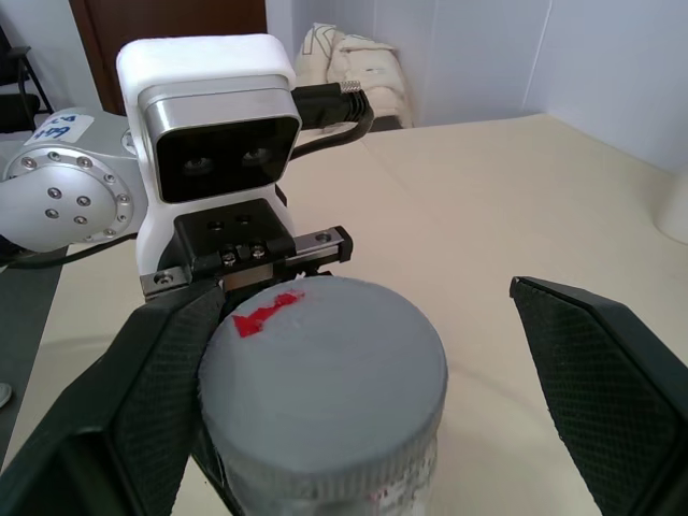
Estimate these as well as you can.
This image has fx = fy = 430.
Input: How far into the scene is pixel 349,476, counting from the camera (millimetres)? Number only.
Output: 65
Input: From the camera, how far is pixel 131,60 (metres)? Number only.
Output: 0.107
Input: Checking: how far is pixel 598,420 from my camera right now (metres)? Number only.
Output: 0.070
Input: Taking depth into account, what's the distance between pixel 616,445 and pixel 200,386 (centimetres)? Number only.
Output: 7.2
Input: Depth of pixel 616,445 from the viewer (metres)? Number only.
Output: 0.066
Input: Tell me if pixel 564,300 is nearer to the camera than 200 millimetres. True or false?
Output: True.
